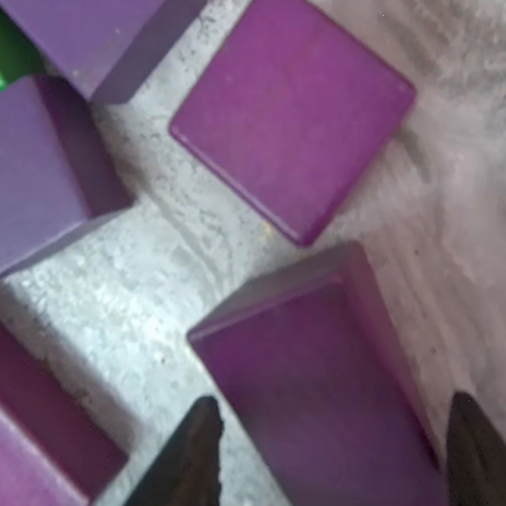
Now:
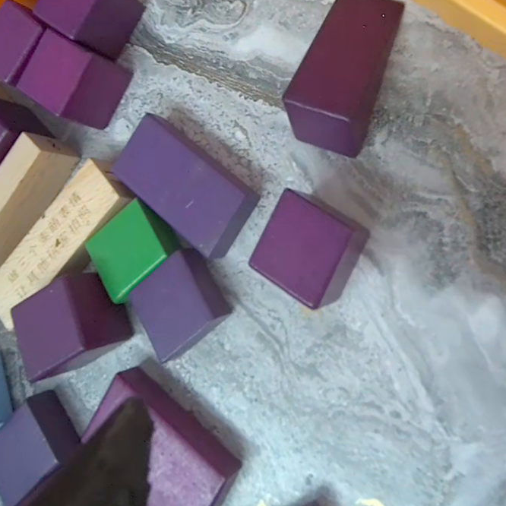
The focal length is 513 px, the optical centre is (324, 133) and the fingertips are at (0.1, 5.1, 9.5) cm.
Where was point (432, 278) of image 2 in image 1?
out of view
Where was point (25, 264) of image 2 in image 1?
out of view
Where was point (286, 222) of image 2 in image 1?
[253, 51]
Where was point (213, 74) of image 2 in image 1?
out of view
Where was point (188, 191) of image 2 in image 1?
out of view
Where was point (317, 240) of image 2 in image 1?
[309, 92]
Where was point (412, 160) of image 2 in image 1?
out of view
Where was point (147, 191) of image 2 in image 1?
out of view
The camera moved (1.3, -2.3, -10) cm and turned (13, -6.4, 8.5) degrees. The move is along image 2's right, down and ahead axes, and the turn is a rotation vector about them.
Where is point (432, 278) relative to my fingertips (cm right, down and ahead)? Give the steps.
Same point in image 1: out of view, so can't triangulate
Depth: about 19.2 cm
Right of the camera: about 4.0 cm
Down from the camera: about 5.1 cm
Offset = (right, down, depth) - fingertips = (4.0, 5.1, 19.2) - (0.1, 5.1, 9.5) = (3.9, 0.0, 9.7) cm
Between the fingers? no
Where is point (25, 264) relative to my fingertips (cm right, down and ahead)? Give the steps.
Same point in image 1: out of view, so can't triangulate
Depth: about 22.9 cm
Right of the camera: about -13.4 cm
Down from the camera: about 5.5 cm
Offset = (right, down, depth) - fingertips = (-13.4, 5.5, 22.9) - (0.1, 5.1, 9.5) = (-13.5, 0.4, 13.4) cm
Between the fingers? no
